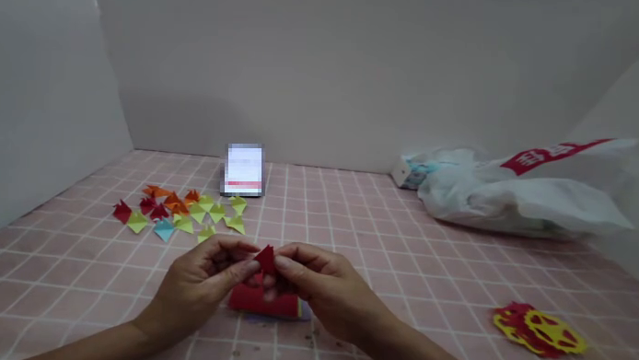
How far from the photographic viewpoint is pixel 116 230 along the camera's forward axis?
370 millimetres

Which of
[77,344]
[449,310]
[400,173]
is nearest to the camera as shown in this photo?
[77,344]

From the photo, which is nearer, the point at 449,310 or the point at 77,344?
the point at 77,344

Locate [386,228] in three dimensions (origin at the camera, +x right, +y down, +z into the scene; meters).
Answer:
(0.111, 0.112, 0.519)

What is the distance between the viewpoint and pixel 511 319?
0.381 meters

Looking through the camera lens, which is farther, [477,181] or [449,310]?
[477,181]

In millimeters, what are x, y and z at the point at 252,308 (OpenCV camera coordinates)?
(-73, 185, 290)

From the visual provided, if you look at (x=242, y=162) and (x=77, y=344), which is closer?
(x=77, y=344)

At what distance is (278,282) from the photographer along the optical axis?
0.896 feet

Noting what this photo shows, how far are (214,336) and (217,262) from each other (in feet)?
0.327

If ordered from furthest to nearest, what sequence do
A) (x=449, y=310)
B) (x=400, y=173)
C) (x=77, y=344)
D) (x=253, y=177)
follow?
1. (x=400, y=173)
2. (x=253, y=177)
3. (x=449, y=310)
4. (x=77, y=344)

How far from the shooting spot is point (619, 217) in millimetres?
495

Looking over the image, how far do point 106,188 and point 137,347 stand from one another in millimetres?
393

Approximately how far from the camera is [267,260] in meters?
0.264

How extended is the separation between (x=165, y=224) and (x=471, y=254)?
0.483 meters

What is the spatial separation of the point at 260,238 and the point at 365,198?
0.265 m

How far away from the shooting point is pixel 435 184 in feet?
2.019

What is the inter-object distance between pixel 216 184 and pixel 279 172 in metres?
0.160

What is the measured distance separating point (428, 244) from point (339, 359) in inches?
11.47

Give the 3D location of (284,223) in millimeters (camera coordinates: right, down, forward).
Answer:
(-61, 97, 474)

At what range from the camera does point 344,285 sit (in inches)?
9.90

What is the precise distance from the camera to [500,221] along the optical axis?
536mm

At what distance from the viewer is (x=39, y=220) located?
351 millimetres
